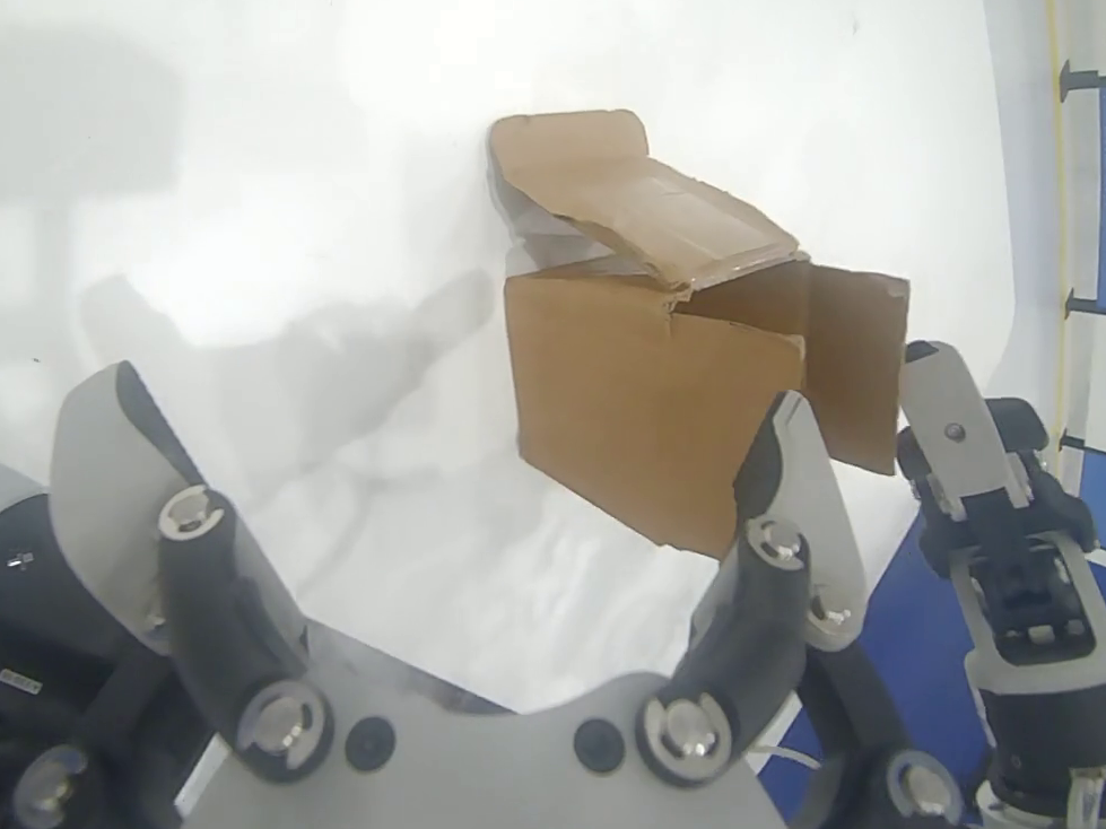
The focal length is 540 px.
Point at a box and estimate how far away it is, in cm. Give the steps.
Position in the image: (651, 357)
Edges: (510, 346), (906, 309)
Size in the image = sqrt((906 - 510)**2 + (346 - 309)**2) = 398 px
Actual size ~ 13.1 cm
Distance = focal length * actual size / size in the image = 540 * 13.1 / 398 = 17.8 cm
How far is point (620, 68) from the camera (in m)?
0.220
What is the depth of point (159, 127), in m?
0.146
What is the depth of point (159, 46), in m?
0.141
